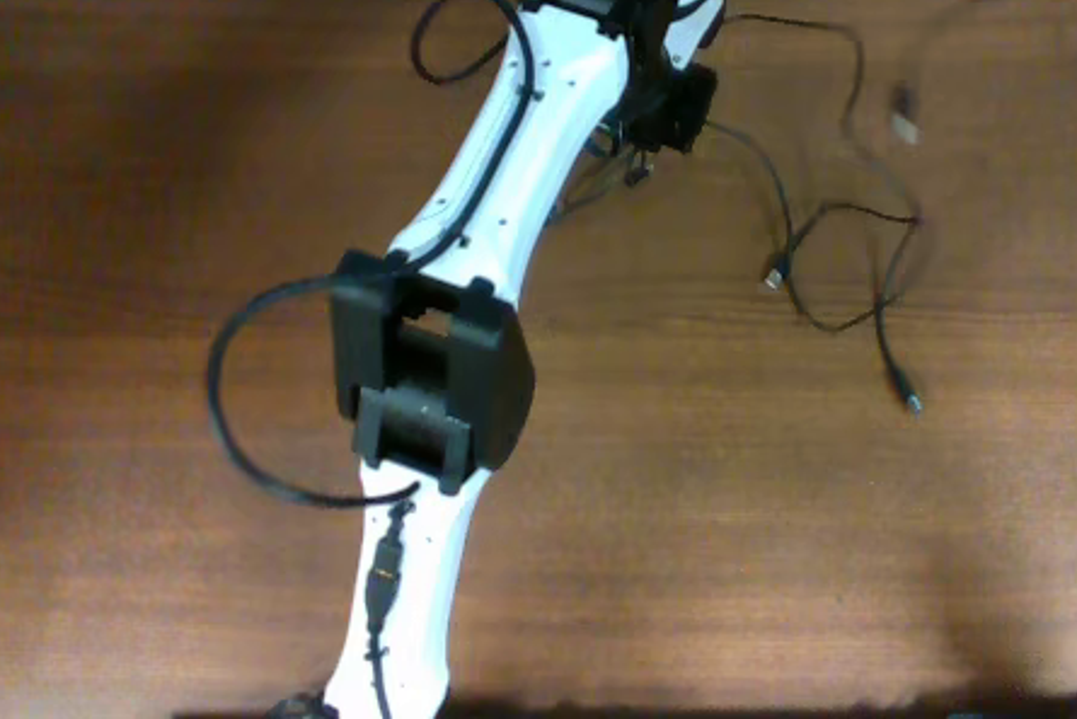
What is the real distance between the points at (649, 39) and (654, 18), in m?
0.013
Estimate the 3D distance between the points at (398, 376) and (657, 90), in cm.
28.2
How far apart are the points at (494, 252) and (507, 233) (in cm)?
1.3
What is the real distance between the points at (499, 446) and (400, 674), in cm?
17.0
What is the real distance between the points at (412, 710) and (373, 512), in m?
0.142
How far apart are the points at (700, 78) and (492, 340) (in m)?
0.339
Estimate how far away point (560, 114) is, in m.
0.585
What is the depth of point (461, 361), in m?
0.535
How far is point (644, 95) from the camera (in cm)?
74.4
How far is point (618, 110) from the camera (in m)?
0.764
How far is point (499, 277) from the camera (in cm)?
54.4
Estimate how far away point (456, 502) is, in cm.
60.2
